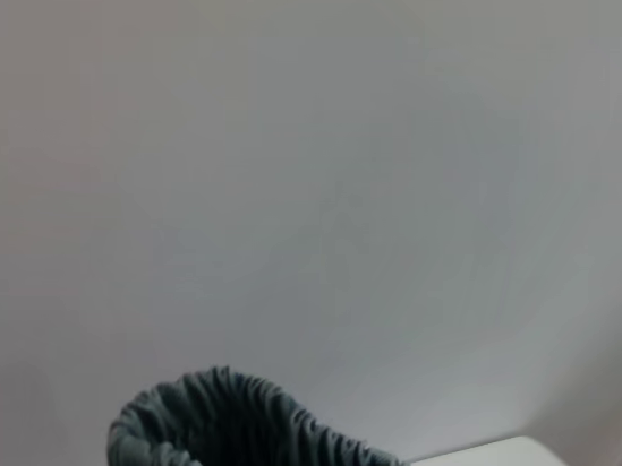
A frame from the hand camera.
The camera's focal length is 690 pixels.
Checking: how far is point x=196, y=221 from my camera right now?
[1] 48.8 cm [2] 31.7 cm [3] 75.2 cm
[2] 31.7 cm
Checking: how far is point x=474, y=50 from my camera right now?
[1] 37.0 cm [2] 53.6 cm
[1] 37.0 cm
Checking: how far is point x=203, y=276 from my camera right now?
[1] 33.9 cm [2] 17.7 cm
[1] 33.9 cm
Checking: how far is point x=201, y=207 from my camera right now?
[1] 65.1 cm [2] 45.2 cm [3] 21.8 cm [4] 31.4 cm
[4] 31.4 cm
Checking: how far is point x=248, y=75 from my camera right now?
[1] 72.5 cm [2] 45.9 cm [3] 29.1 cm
[3] 29.1 cm
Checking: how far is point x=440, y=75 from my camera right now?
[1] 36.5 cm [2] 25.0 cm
[1] 36.5 cm
